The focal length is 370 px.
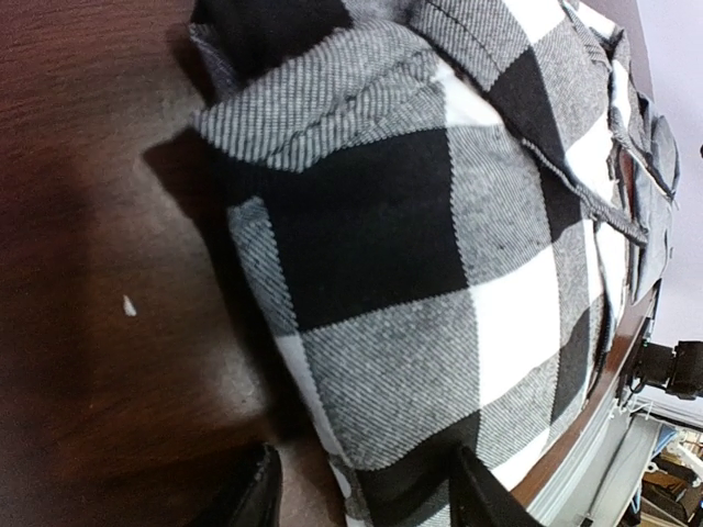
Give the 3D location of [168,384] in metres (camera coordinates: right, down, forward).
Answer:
(-0.044, 0.025, 0.075)

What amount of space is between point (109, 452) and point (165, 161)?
6.8 cm

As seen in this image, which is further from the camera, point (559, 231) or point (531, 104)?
point (559, 231)

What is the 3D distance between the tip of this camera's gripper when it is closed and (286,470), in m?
0.024

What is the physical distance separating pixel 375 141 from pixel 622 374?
54.9 centimetres

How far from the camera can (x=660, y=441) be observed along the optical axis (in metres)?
0.598

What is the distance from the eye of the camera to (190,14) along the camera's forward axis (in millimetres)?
63

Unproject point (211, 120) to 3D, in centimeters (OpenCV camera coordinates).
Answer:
(-2.4, -2.4, 5.2)

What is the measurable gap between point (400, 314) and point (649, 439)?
0.927m

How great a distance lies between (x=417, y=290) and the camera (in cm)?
7.5

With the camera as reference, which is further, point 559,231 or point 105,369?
point 559,231

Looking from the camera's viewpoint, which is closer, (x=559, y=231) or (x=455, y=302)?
(x=455, y=302)

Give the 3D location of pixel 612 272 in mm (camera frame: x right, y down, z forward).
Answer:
(109, -1, 136)

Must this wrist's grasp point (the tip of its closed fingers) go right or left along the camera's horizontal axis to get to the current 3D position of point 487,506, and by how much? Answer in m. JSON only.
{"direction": "right", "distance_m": 0.024}

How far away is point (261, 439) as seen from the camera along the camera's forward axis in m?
0.092

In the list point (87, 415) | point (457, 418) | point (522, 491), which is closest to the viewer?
point (87, 415)

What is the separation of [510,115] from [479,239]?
0.031 m

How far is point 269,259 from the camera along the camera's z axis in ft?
0.216

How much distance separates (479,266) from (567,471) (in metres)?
0.387

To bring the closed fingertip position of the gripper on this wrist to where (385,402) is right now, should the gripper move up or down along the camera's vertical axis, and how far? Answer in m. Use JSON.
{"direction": "up", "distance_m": 0.025}

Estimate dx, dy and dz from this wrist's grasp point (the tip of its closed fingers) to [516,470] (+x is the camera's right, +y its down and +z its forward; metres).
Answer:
(0.056, 0.018, 0.020)

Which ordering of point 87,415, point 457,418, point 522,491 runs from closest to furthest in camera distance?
point 87,415, point 457,418, point 522,491

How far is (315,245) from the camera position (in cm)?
6.6

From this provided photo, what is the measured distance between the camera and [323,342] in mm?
70

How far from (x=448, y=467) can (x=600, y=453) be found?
58.7 cm

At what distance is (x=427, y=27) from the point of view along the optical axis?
0.224ft

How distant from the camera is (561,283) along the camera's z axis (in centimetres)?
10.8
